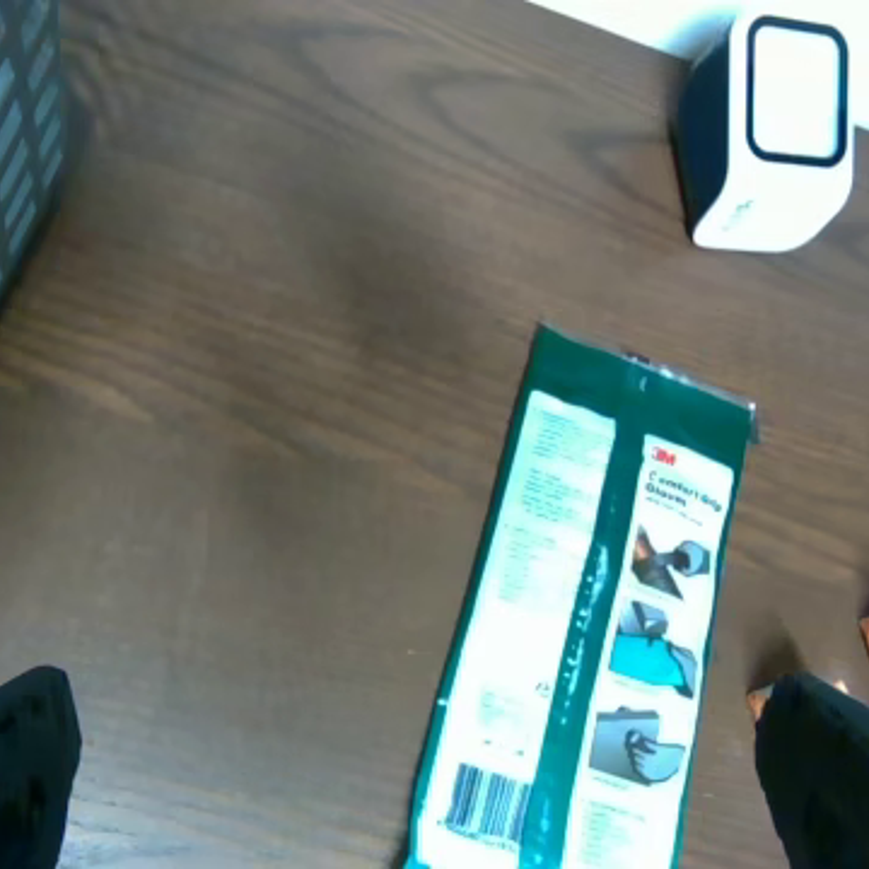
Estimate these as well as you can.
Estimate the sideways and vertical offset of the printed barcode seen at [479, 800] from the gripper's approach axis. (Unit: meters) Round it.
0.03 metres to the right; 0.24 metres down
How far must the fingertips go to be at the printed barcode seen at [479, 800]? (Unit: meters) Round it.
roughly 0.30 metres
